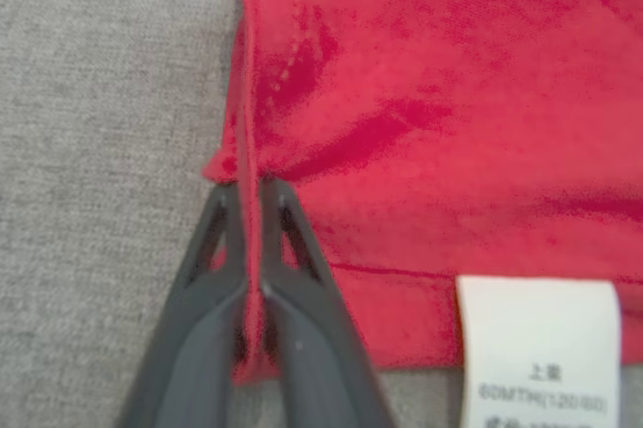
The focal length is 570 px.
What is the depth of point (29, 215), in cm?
11.4
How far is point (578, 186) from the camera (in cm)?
11.2
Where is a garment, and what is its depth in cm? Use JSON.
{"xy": [625, 35], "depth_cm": 13.5}
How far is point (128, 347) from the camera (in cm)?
10.1
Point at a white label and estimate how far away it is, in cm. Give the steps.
Pixel: (542, 340)
Opposite edges: (465, 372), (618, 377)
Size in the image = sqrt((618 - 465)**2 + (377 - 372)**2) = 153 px
Physical size ~ 2.5 cm
Depth = focal length * physical size / size in the image = 570 * 2.5 / 153 = 9.3 cm
